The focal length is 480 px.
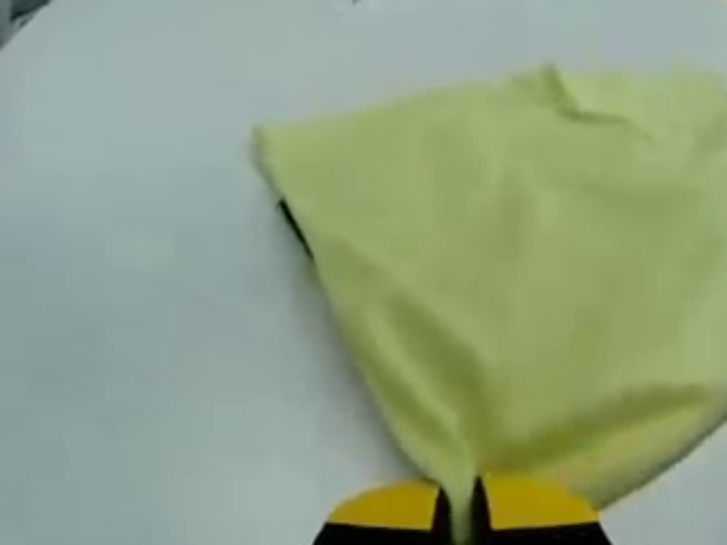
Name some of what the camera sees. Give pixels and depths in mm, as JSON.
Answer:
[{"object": "pale yellow garment", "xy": [571, 243], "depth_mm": 174}]

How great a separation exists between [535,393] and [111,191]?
0.735ft

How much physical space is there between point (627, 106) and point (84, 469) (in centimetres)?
33.5

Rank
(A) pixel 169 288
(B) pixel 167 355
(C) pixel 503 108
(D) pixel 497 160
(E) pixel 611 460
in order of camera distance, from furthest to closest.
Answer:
1. (C) pixel 503 108
2. (D) pixel 497 160
3. (A) pixel 169 288
4. (B) pixel 167 355
5. (E) pixel 611 460

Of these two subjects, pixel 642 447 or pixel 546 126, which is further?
pixel 546 126

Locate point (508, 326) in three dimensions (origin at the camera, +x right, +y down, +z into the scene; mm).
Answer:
(47, 18, 150)

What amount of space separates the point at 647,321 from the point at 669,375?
2.2 cm

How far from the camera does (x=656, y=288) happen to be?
6.13 inches

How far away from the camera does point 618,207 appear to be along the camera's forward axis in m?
0.19

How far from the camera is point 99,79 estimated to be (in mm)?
337

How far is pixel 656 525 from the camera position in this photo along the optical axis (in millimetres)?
106

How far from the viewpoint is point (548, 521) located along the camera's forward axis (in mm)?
80

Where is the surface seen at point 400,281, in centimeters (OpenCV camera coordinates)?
(1.3, 0.3, 16.6)

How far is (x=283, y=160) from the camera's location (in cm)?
22.8

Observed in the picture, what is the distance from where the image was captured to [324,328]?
0.541ft

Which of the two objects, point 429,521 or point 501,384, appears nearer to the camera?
point 429,521

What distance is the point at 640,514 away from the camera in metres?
0.11

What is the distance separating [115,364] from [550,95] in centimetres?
27.4
